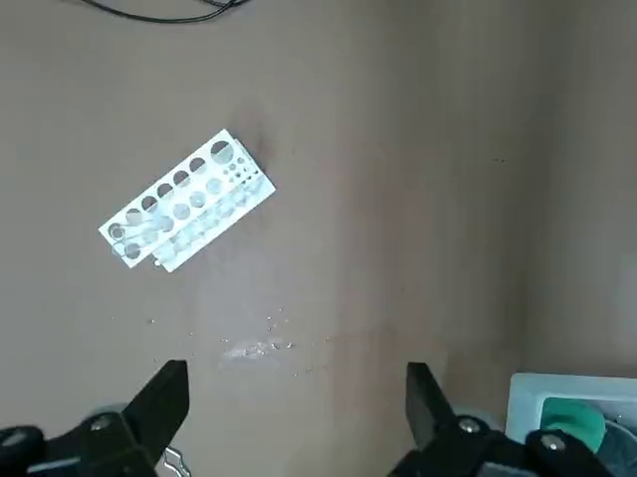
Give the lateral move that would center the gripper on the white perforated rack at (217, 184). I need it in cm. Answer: 13.6cm left
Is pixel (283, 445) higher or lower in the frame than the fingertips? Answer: lower
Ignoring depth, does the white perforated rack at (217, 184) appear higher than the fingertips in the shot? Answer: yes
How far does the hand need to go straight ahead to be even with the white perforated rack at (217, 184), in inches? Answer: 14.7in
